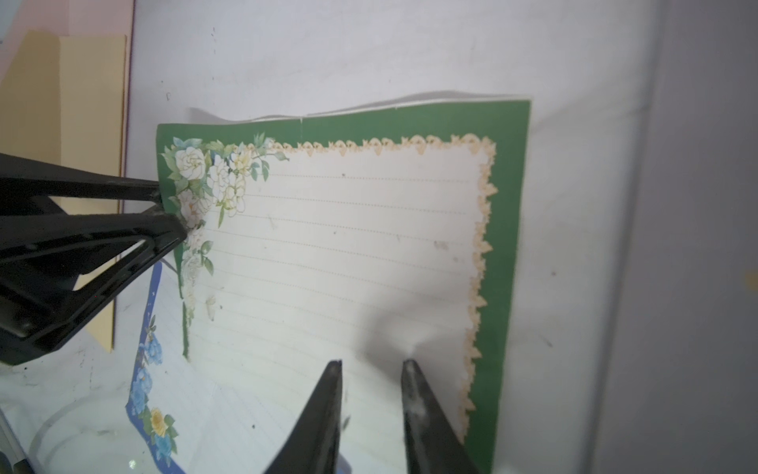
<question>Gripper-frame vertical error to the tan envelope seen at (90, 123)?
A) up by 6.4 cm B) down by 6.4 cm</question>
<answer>A) up by 6.4 cm</answer>
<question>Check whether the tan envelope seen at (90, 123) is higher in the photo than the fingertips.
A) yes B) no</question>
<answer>A) yes</answer>
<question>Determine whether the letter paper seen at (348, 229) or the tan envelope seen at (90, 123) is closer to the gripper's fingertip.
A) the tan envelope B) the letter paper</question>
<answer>B) the letter paper</answer>
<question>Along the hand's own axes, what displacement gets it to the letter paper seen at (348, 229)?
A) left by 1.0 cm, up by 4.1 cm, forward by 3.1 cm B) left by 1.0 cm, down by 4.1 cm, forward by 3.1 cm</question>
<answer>A) left by 1.0 cm, up by 4.1 cm, forward by 3.1 cm</answer>
